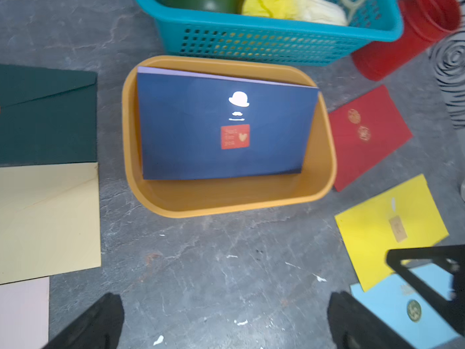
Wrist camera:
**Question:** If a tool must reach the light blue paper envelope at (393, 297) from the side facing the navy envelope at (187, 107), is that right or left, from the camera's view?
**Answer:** left

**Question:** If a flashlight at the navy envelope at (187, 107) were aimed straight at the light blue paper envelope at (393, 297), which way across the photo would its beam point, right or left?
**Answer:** right

